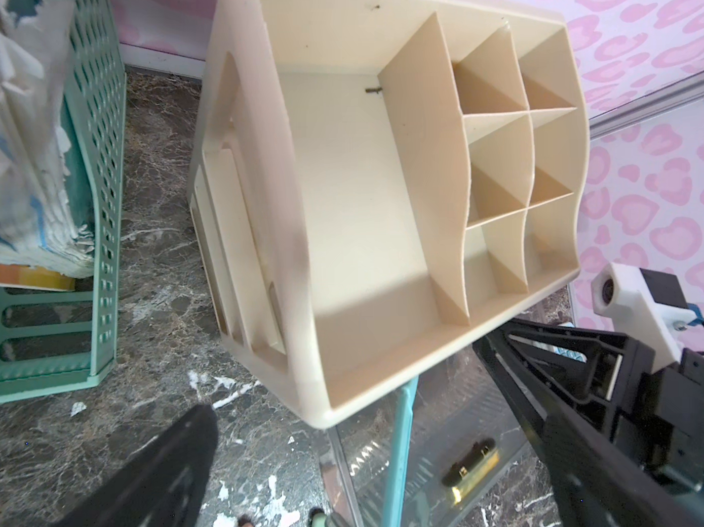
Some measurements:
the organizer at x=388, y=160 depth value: 193 mm.
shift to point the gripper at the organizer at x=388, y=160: 5 mm to the right, 34 mm up.
